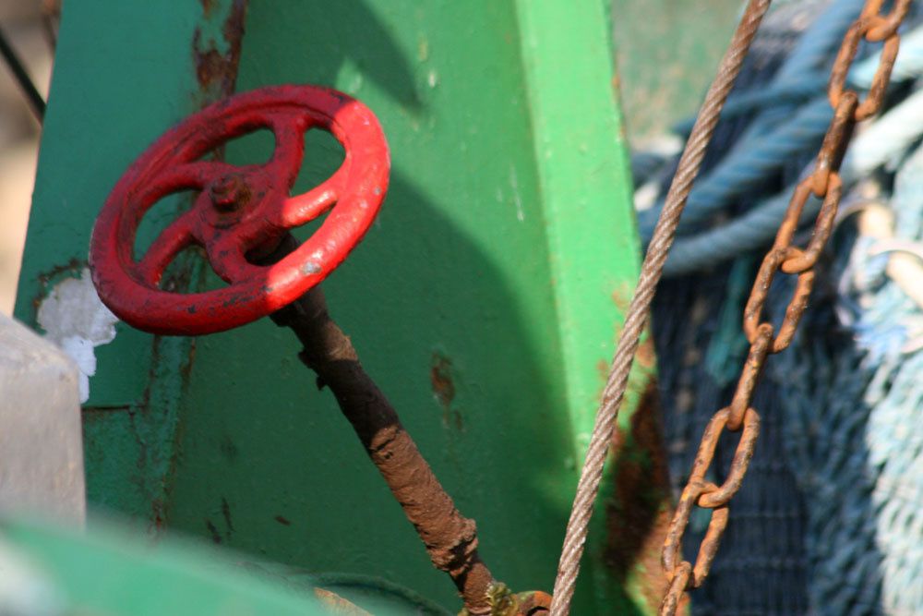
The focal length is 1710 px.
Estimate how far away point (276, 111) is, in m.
0.846
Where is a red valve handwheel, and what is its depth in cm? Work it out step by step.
Location: (239, 211)
Edges: (101, 296), (377, 122)
Span in pixels = sqrt((377 - 101)^2 + (296 - 122)^2) = 326 px
Real span: about 15.5 cm
Depth = focal length * real span / span in pixels = 1710 * 15.5 / 326 = 81.3 cm
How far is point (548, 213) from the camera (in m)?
1.159
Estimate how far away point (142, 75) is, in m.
0.959
